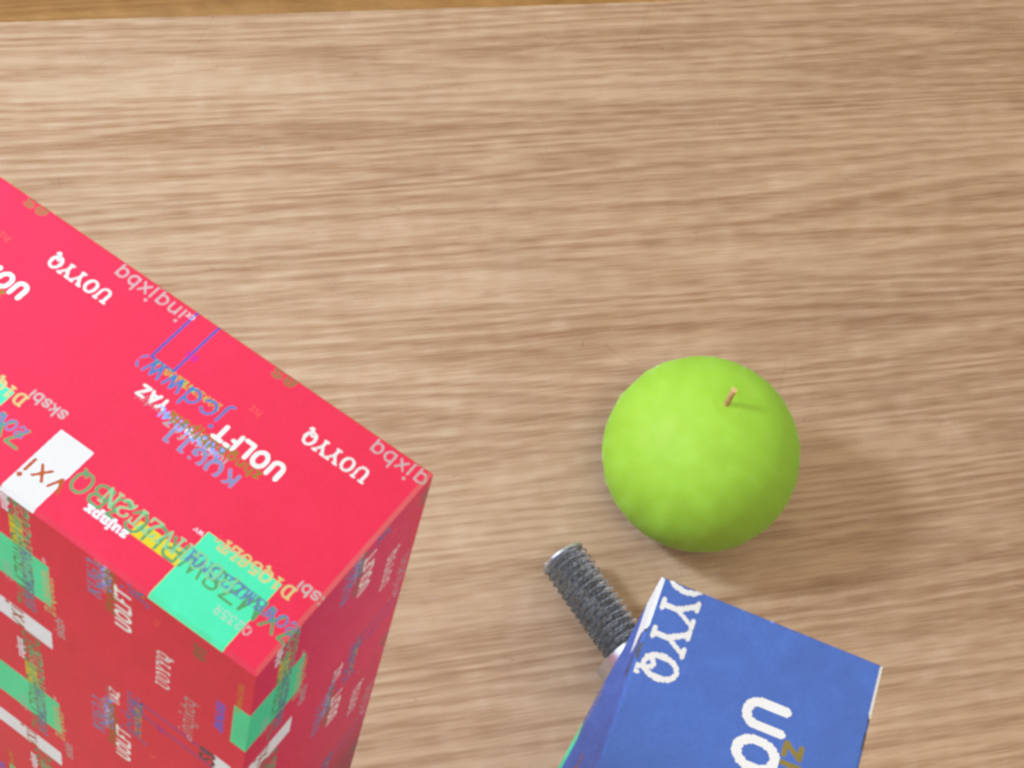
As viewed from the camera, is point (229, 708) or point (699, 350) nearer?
point (229, 708)

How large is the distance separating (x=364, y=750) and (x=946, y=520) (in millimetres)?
283

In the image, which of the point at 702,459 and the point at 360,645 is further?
the point at 702,459

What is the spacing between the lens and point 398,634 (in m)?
0.677

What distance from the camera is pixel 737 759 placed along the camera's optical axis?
418 millimetres

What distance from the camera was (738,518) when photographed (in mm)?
676

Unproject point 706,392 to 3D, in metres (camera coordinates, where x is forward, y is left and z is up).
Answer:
(0.679, -0.077, -0.003)

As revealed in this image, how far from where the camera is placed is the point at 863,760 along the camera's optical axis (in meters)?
0.684

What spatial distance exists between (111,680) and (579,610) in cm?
34.7

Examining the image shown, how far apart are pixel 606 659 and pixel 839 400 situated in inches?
7.66

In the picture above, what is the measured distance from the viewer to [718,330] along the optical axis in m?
0.795

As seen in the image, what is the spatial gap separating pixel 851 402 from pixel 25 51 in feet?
1.389

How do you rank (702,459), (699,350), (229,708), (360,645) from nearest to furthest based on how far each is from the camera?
(229,708)
(360,645)
(702,459)
(699,350)

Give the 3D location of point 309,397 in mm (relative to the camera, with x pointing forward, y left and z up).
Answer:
(339, 40, -3)

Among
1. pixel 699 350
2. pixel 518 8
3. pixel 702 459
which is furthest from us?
pixel 518 8

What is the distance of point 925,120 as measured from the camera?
90.1 cm

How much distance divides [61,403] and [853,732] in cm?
21.7

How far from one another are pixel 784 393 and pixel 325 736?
425mm

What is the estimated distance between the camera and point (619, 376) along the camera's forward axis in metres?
0.769

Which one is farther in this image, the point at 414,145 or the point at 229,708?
the point at 414,145

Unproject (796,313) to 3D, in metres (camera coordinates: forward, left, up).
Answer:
(0.809, -0.135, 0.033)

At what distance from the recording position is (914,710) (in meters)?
0.701

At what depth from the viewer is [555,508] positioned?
723 mm
